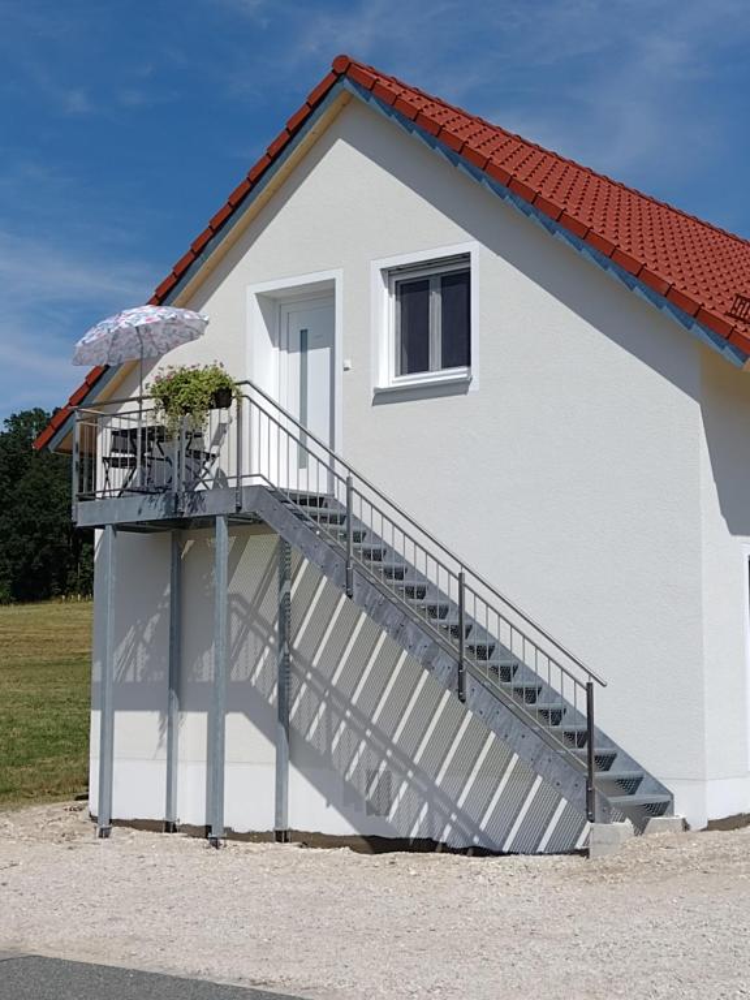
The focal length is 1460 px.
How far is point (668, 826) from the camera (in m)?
11.734
